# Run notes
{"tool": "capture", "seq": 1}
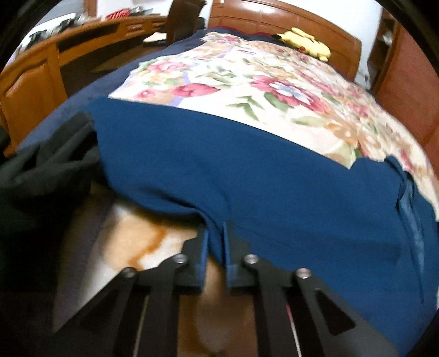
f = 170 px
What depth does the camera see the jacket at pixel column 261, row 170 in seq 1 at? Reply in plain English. 0.150 metres.
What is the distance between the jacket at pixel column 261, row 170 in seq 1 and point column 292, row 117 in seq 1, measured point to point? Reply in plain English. I'd say 0.164 metres.
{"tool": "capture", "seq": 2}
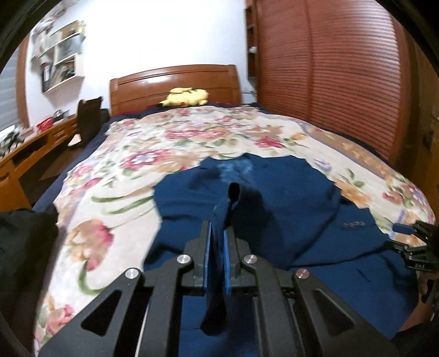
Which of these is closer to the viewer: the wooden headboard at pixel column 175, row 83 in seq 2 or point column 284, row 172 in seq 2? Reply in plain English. Point column 284, row 172 in seq 2.
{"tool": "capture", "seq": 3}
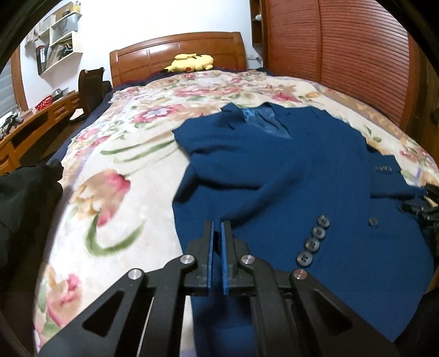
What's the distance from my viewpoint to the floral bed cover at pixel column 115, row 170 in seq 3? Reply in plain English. That's 0.303 metres.
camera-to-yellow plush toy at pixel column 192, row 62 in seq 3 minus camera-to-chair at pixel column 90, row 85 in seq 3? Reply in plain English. by 0.458 metres
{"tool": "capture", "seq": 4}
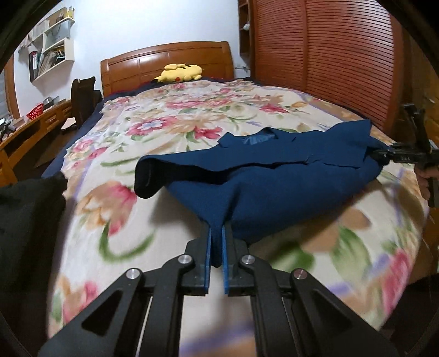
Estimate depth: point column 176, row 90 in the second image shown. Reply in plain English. Its depth is about 1.453 metres.
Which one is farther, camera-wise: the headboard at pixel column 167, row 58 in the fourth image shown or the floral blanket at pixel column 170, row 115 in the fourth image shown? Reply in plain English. I'd go with the headboard.
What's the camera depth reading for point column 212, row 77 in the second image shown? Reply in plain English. I'd estimate 1.644 metres.
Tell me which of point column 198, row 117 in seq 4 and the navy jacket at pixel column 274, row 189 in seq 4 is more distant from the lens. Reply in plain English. Point column 198, row 117 in seq 4, it's more distant.
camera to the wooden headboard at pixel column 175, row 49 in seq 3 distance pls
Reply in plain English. Its depth is about 1.312 metres.
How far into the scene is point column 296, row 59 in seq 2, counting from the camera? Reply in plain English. Around 0.927 metres.
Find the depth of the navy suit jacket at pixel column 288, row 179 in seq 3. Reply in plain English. Roughly 0.208 metres from the viewpoint.
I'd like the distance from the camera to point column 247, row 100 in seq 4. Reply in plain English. Maybe 0.846 metres.
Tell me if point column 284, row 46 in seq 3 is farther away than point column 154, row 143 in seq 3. yes
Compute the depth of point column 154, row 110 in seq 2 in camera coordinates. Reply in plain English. Looks like 1.397 metres.
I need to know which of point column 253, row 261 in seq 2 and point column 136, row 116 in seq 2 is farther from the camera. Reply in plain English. Point column 136, row 116 in seq 2 is deeper.
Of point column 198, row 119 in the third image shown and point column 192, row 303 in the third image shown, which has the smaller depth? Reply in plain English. Point column 192, row 303 in the third image shown is in front.
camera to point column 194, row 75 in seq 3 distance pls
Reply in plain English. Depth: 1.265 metres.
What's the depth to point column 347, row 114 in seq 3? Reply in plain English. Around 0.479 metres.
